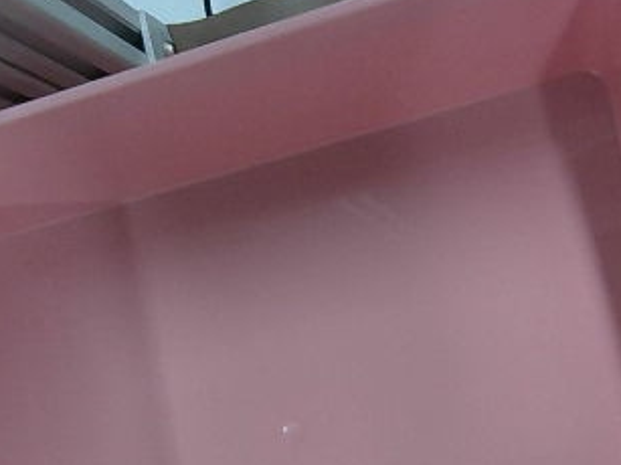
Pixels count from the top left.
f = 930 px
The spot at pixel x=314, y=294 is how far from the camera? -> 37cm
The spot at pixel x=401, y=124 is how far from the camera? -> 37cm
The spot at pixel x=498, y=263 is how far from the camera? -> 35cm
The spot at pixel x=265, y=154 is how far from the camera? -> 38cm
The spot at pixel x=251, y=391 is how far from the camera? -> 38cm
The spot at pixel x=268, y=108 is how far from the camera? -> 34cm
how far apart the spot at pixel x=314, y=294 and the spot at pixel x=251, y=391 -> 5cm
